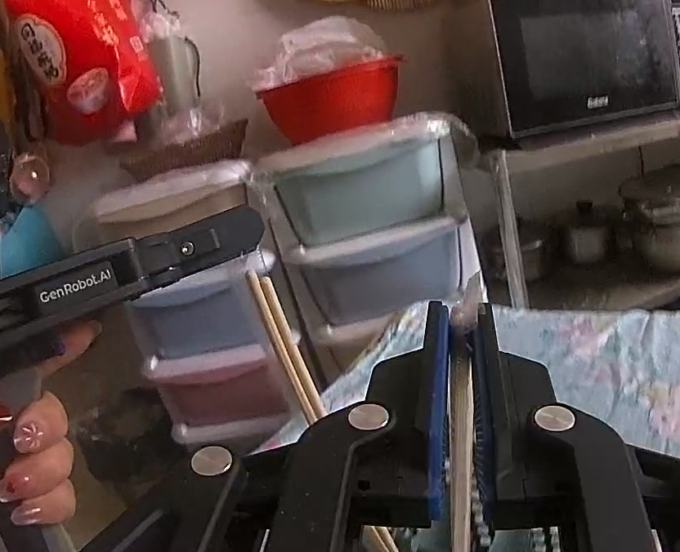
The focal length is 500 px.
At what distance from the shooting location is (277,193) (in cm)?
86.9

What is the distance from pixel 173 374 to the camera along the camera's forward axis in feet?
3.10

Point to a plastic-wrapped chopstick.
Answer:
(460, 540)

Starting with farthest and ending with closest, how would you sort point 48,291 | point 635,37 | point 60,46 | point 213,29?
point 213,29, point 60,46, point 635,37, point 48,291

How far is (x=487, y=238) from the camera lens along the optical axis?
40.06 inches

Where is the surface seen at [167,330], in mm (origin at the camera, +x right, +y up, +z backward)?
(-342, -114, -950)

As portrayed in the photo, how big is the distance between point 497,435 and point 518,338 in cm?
62.8

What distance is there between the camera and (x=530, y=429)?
3.07 inches

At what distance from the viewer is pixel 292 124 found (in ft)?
2.85

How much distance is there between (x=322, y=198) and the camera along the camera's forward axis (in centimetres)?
84.8

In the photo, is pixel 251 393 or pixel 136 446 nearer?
pixel 251 393

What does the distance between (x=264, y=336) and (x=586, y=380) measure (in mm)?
606

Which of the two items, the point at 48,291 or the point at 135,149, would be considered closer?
the point at 48,291

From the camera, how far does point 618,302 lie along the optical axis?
0.91m

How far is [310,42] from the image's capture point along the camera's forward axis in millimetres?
867

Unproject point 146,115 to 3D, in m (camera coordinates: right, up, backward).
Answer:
(-0.454, 0.338, -1.043)

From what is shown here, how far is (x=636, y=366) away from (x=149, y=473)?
1.03 m

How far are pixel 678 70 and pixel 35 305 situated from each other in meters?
1.06
